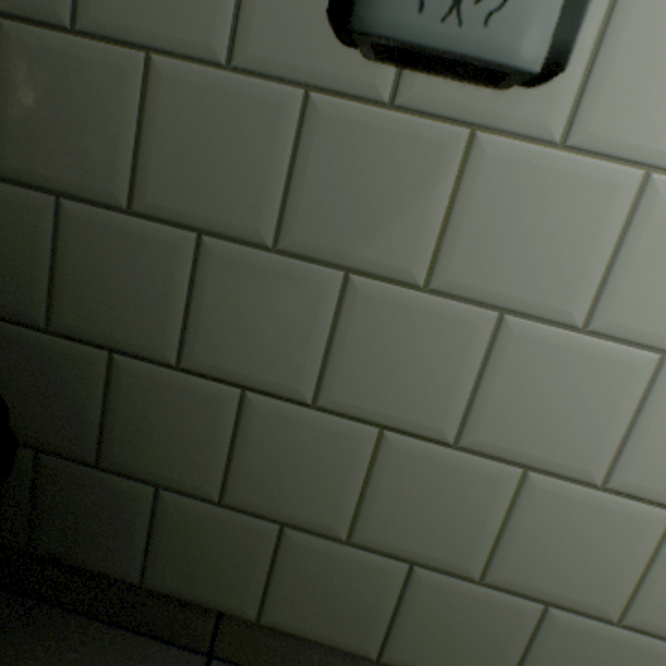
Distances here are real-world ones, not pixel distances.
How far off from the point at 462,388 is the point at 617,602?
19.2 inches

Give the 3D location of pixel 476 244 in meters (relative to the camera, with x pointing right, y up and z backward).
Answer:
(0.22, 0.14, -0.91)

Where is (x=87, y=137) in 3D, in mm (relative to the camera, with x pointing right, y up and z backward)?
(-398, 315, -932)

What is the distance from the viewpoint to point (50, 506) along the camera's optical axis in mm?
1162

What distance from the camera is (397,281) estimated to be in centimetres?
94

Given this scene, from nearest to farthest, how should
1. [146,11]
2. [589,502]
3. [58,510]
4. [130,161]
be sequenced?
[146,11] < [130,161] < [589,502] < [58,510]

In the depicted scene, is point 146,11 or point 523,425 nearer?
point 146,11

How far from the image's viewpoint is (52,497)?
3.79 ft

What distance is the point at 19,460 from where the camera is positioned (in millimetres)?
1137

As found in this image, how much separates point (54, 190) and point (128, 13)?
30 centimetres

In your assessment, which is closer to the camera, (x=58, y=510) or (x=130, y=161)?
(x=130, y=161)

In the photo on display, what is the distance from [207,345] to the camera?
1016 mm

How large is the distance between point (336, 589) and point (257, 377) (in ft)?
1.48

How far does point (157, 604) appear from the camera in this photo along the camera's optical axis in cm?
118

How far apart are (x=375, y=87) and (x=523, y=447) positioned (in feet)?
2.04

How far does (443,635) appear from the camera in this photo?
1137 millimetres

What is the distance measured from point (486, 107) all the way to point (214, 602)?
3.39 feet

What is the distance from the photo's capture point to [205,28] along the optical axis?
865 millimetres

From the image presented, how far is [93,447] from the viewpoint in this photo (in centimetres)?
111

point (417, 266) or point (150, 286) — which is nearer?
point (417, 266)

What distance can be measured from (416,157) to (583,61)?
0.25 m

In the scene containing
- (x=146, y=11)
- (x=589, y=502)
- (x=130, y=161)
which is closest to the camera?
(x=146, y=11)

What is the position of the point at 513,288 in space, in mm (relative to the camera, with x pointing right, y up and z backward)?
(276, 68, -927)
